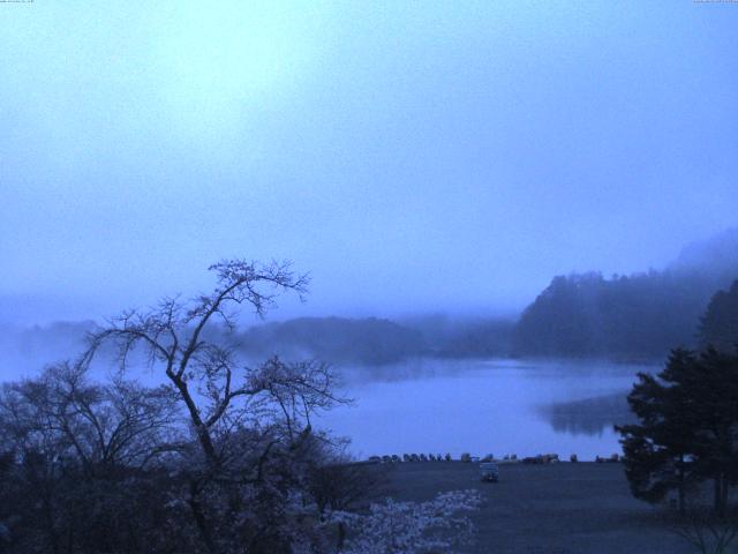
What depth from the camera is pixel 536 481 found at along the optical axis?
27484mm

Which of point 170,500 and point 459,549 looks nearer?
point 170,500

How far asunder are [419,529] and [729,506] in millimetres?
13898

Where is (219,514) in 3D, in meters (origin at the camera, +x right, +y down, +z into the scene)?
(-1.38, 2.20, 7.18)

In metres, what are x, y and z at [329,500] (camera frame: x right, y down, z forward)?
(-0.62, 3.45, 11.99)

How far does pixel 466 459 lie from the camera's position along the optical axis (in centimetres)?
3619

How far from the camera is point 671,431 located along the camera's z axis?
17703 millimetres

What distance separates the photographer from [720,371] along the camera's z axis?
17.4 meters

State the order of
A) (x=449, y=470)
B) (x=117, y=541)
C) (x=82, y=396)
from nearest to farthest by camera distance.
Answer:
1. (x=117, y=541)
2. (x=82, y=396)
3. (x=449, y=470)

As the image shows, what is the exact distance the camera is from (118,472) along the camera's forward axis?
376 inches

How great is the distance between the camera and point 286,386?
6.91 m

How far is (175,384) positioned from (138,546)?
2344 mm

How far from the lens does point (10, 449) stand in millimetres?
11258

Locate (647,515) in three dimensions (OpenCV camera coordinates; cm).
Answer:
(686, 587, 1909)

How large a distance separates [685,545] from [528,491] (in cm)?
1118

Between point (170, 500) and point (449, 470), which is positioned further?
point (449, 470)

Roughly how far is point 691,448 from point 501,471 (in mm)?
14119

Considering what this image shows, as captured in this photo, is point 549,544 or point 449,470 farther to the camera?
point 449,470

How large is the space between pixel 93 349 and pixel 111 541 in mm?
2758

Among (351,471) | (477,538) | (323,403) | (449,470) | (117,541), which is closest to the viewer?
(323,403)

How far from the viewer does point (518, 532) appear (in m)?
18.0

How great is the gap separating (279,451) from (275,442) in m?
0.17

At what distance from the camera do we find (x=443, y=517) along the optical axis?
26.5 feet
